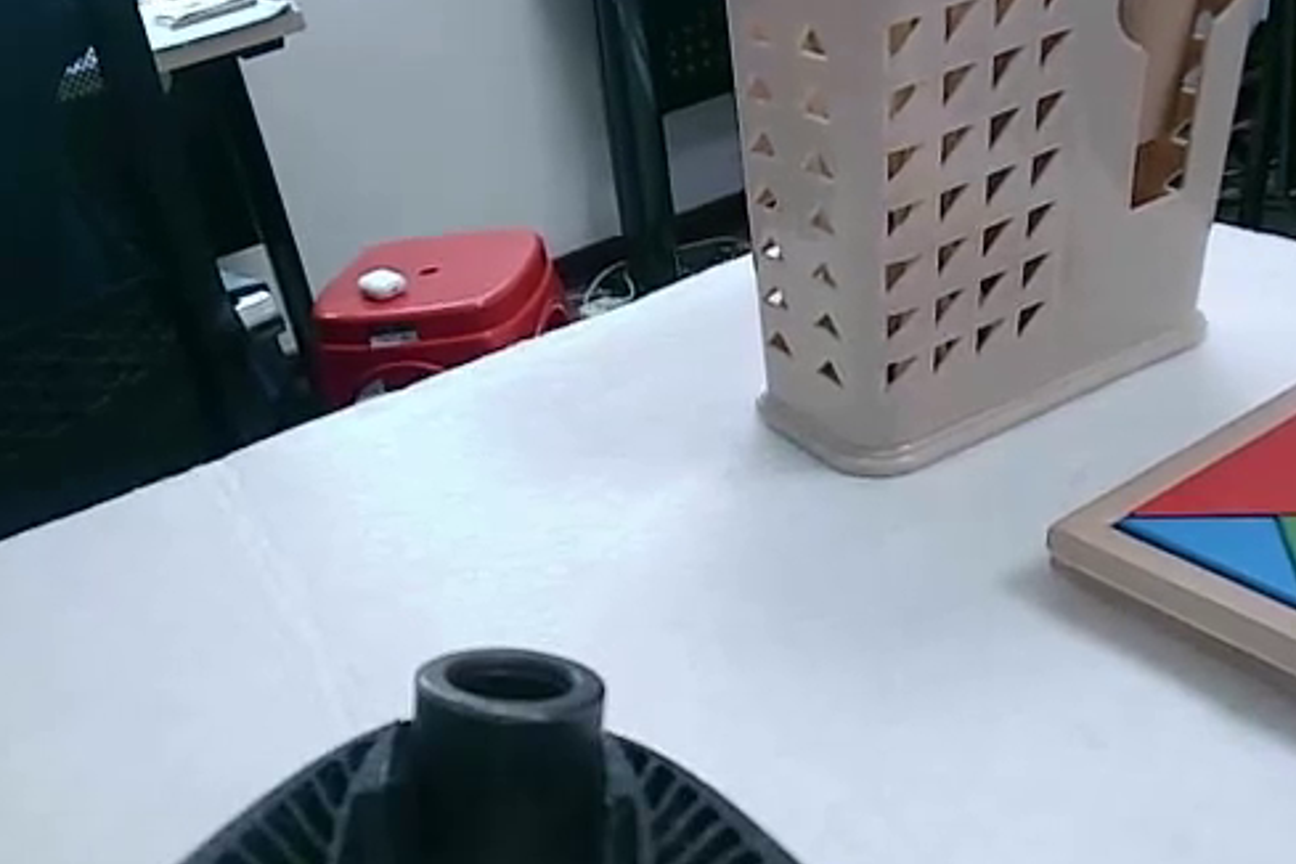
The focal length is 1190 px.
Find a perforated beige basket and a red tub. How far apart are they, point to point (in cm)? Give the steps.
Perforated beige basket: at (971, 192), depth ~ 29.2 cm
Red tub: at (428, 292), depth ~ 119.1 cm
Gap in the image plane ~ 29.5 cm
Depth gap = 119.1 - 29.2 = 89.9 cm
Distance = sqrt(gap in the image plane**2 + depth gap**2) = sqrt(29.5**2 + 89.9**2) = 94.6 cm
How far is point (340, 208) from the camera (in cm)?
154.5
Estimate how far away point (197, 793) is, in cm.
29.2
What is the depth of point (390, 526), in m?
0.370
